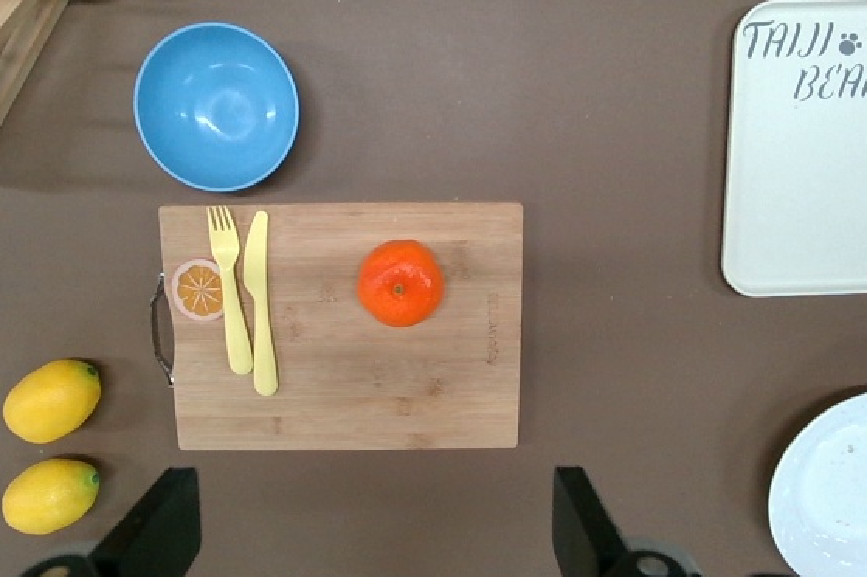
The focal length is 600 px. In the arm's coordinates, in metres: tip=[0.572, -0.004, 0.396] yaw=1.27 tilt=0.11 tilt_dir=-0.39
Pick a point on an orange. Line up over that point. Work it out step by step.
Orange: pixel (402, 284)
Going straight down, the gripper lands at: (407, 244)
Gap right in the image ≈ -0.004 m
Gap up in the image ≈ -0.027 m
Image right, in the arm's axes = (cos(yaw), sin(yaw)) = (cos(1.27), sin(1.27)) = (0.296, 0.955)
Image up, in the arm's axes = (-sin(yaw), cos(yaw)) = (-0.955, 0.296)
Move = gap right * image right + gap up * image up = -0.004 * (0.296, 0.955) + (-0.027) * (-0.955, 0.296) = (0.025, -0.012) m
Target = tip + move = (0.572, -0.004) + (0.025, -0.012) = (0.597, -0.016) m
Length of the move = sqrt(0.025^2 + (-0.012)^2) = 0.028 m
Lined up to begin with (within 0.02 m)? 0.028 >= 0.02, so no
